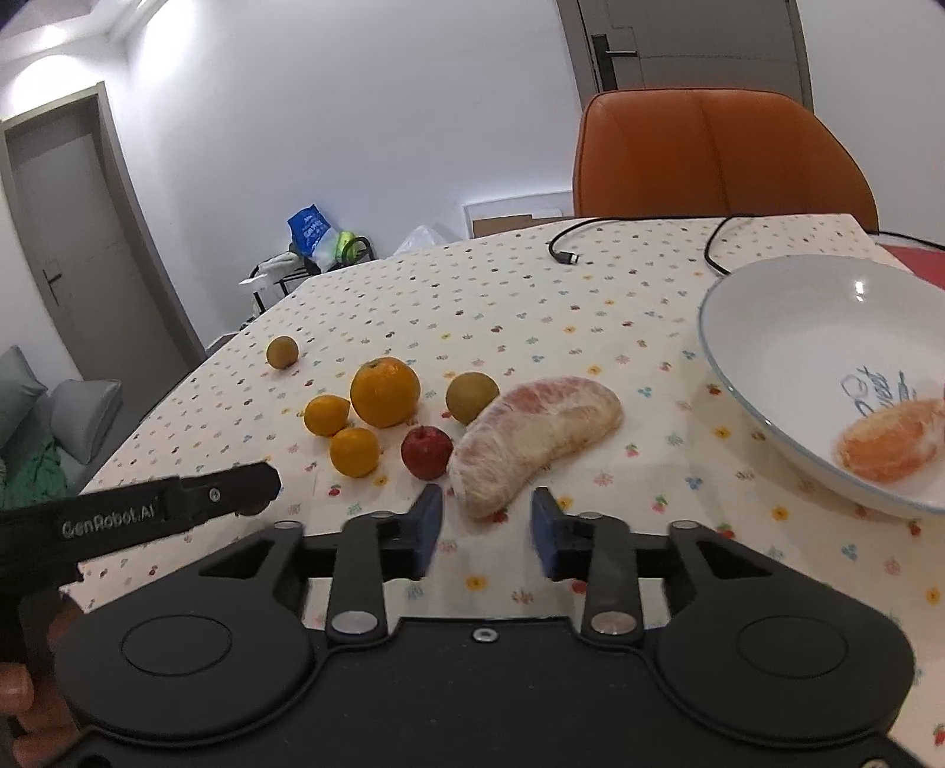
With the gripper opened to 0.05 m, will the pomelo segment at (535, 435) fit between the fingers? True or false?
True

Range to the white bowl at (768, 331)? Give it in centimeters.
20.4 cm

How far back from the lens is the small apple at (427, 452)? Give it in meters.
0.195 m

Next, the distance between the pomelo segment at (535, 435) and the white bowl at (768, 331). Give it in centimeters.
14.4 cm

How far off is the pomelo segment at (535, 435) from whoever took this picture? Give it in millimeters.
191 mm

